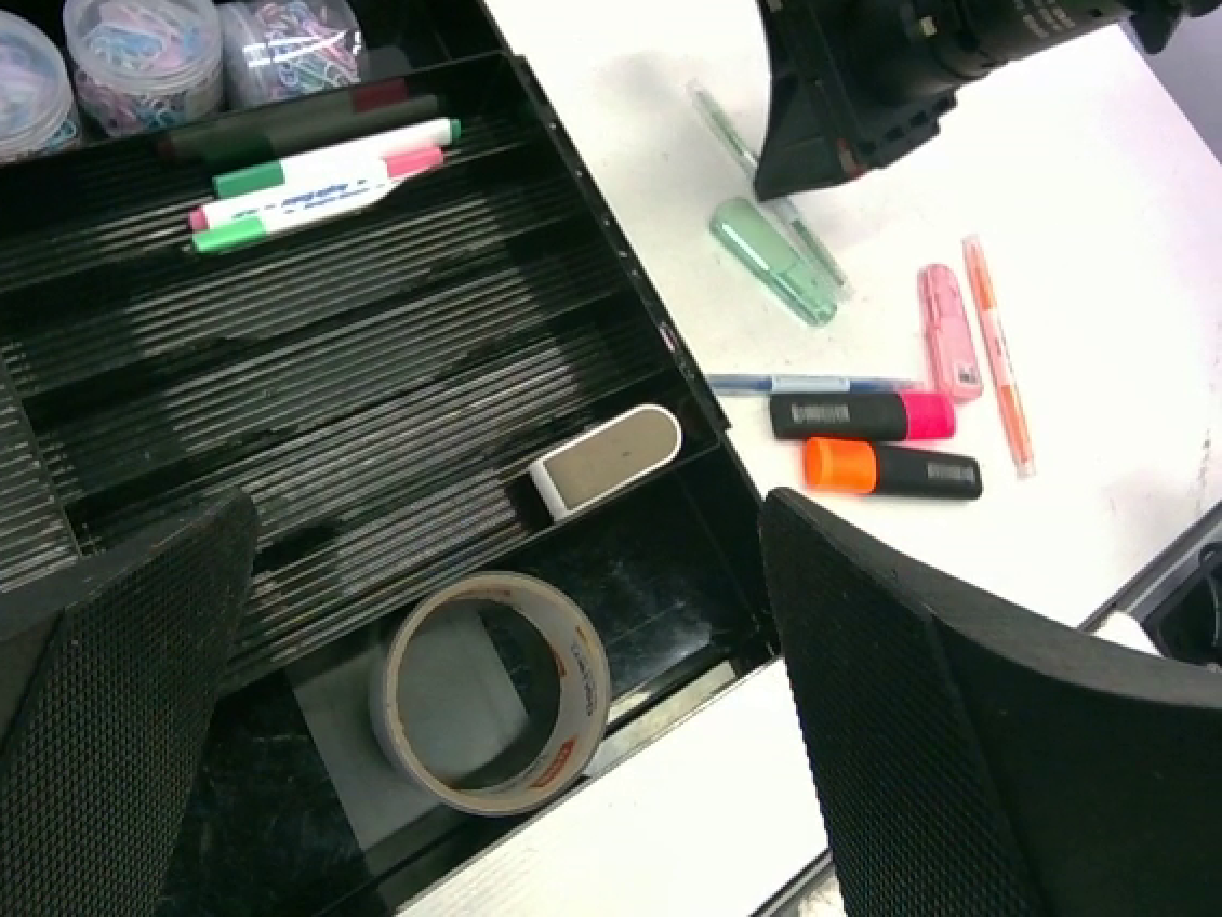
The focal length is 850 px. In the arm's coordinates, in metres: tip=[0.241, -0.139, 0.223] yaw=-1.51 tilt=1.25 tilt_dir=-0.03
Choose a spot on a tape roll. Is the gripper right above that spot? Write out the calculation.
Tape roll: pixel (569, 636)
Going straight down, the gripper lands at: (364, 659)
Gap right in the image: about 0.077 m
Gap up in the image: about 0.008 m
Image right, in the arm's axes = (cos(yaw), sin(yaw)) = (cos(-1.51), sin(-1.51)) = (0.061, -0.998)
Image up, in the arm's axes = (-sin(yaw), cos(yaw)) = (0.998, 0.061)
Move = gap right * image right + gap up * image up = 0.077 * (0.061, -0.998) + 0.008 * (0.998, 0.061) = (0.013, -0.076) m
Goal = tip + move = (0.241, -0.139) + (0.013, -0.076) = (0.254, -0.215) m
Distance to move = sqrt(0.013^2 + (-0.076)^2) = 0.077 m
Lined up (within 0.02 m)? 0.077 >= 0.02, so no
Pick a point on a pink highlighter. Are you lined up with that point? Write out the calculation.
Pink highlighter: pixel (941, 299)
Going straight down, the gripper lands at: (364, 659)
Gap right in the image: about 0.314 m
Gap up in the image: about 0.210 m
Image right, in the arm's axes = (cos(yaw), sin(yaw)) = (cos(-1.51), sin(-1.51)) = (0.061, -0.998)
Image up, in the arm's axes = (-sin(yaw), cos(yaw)) = (0.998, 0.061)
Move = gap right * image right + gap up * image up = 0.314 * (0.061, -0.998) + 0.210 * (0.998, 0.061) = (0.229, -0.301) m
Goal = tip + move = (0.241, -0.139) + (0.229, -0.301) = (0.470, -0.440) m
Distance to move = sqrt(0.229^2 + (-0.301)^2) = 0.378 m
Lined up (within 0.02 m)? 0.378 >= 0.02, so no
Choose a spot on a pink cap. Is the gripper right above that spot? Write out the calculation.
Pink cap: pixel (931, 418)
Going straight down, the gripper lands at: (364, 659)
Gap right in the image: about 0.285 m
Gap up in the image: about 0.130 m
Image right, in the arm's axes = (cos(yaw), sin(yaw)) = (cos(-1.51), sin(-1.51)) = (0.061, -0.998)
Image up, in the arm's axes = (-sin(yaw), cos(yaw)) = (0.998, 0.061)
Move = gap right * image right + gap up * image up = 0.285 * (0.061, -0.998) + 0.130 * (0.998, 0.061) = (0.147, -0.276) m
Goal = tip + move = (0.241, -0.139) + (0.147, -0.276) = (0.388, -0.415) m
Distance to move = sqrt(0.147^2 + (-0.276)^2) = 0.313 m
Lined up (within 0.02 m)? 0.313 >= 0.02, so no
